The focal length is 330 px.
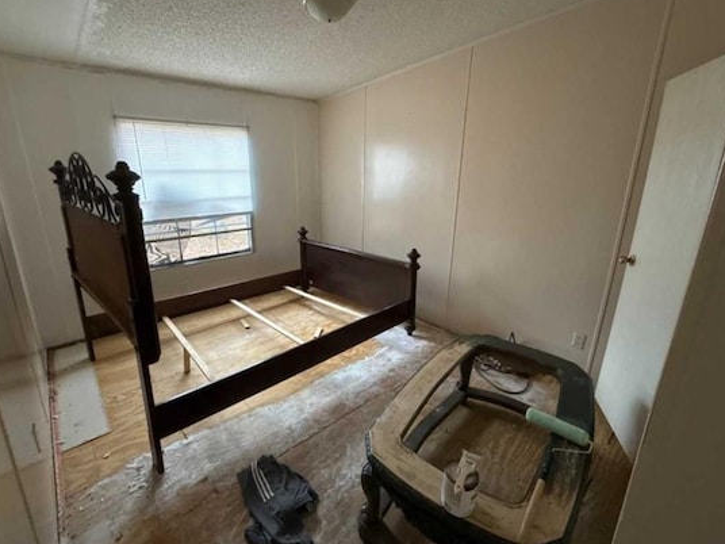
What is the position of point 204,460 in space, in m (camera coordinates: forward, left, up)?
(1.74, 0.82, -0.97)

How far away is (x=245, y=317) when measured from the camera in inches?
131

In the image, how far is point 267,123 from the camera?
3692 mm

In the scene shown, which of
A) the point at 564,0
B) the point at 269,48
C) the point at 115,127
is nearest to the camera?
the point at 564,0

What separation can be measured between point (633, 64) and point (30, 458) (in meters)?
3.31

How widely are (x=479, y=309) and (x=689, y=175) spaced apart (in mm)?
1636

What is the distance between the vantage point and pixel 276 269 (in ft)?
13.8

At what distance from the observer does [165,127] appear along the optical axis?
3058 mm

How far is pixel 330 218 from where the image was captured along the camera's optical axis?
4262 mm

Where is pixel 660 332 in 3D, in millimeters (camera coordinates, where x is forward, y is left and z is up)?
(1570, -1399, -278)

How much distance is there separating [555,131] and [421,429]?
205 centimetres

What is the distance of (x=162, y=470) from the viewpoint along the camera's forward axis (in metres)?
1.67

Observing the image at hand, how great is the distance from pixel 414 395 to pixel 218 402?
1.02 m

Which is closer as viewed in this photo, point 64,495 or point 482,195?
point 64,495

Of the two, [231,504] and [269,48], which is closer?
[231,504]

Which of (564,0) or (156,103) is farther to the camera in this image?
(156,103)

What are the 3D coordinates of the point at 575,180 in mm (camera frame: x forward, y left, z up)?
(2131, -1378, 597)

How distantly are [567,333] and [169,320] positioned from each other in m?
3.13

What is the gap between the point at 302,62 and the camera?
2.67m

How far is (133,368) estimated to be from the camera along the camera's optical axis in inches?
98.3

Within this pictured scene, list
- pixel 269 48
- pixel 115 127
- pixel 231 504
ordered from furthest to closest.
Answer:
pixel 115 127, pixel 269 48, pixel 231 504

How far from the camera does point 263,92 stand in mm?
3557

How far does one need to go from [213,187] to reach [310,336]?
6.29ft
